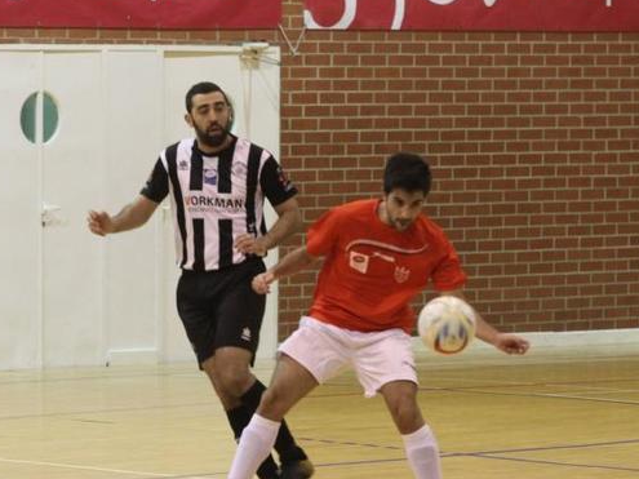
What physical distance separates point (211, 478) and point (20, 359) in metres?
7.17

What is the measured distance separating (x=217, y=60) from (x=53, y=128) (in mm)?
1723

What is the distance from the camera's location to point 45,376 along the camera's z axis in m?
17.6

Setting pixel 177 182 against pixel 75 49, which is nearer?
pixel 177 182

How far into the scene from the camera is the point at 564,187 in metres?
20.8

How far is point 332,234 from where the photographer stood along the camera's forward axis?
931 cm

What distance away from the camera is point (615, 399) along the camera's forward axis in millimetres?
15496

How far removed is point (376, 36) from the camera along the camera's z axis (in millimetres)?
19568

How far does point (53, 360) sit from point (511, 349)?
9.98 metres

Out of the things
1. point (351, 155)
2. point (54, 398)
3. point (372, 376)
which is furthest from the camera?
point (351, 155)

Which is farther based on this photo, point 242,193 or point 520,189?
point 520,189

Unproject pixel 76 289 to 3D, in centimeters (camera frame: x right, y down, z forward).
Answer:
(-224, 46, 1836)

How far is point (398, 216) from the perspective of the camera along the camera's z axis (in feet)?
29.9

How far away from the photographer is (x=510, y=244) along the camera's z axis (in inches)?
807

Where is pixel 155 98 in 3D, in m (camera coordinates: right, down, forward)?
(-1.53, -1.31, 18.59)

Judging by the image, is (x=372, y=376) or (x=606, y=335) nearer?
(x=372, y=376)

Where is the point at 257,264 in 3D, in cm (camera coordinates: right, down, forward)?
(-32, 13, 1017)

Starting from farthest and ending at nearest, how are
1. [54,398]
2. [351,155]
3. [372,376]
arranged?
[351,155]
[54,398]
[372,376]

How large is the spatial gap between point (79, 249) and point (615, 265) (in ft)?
19.7

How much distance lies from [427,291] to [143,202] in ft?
32.7

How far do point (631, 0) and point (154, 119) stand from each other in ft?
18.2

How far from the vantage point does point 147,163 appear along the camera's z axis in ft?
61.2

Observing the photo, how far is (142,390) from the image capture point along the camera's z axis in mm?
16381
